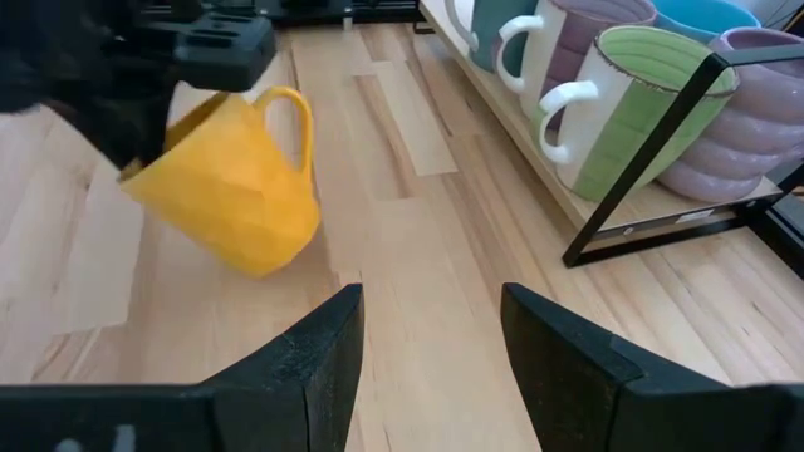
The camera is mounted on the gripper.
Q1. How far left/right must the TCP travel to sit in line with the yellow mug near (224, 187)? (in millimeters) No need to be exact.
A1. left by 110 mm

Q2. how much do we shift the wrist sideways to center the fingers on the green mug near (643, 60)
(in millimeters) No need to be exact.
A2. right by 160 mm

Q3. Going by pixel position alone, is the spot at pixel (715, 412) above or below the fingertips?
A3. below

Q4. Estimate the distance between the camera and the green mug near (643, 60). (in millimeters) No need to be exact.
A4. around 282 mm

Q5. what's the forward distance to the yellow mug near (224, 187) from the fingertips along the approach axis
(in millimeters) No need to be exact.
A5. around 125 mm

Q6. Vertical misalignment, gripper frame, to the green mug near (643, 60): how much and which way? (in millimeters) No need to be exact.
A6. up by 66 mm

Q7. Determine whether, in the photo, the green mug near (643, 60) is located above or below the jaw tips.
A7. above

